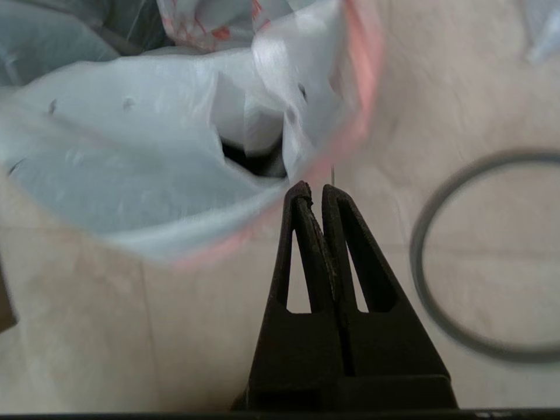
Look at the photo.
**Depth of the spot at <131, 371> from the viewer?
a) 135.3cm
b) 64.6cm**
b)

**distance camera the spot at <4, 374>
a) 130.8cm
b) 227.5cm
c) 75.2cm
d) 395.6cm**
c)

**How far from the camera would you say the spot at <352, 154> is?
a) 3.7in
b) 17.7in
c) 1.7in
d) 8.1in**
b)

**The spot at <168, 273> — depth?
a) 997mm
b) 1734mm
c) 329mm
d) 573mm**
d)

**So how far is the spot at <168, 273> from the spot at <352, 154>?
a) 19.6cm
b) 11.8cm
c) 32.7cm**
c)

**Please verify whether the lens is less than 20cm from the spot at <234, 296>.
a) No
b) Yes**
a)

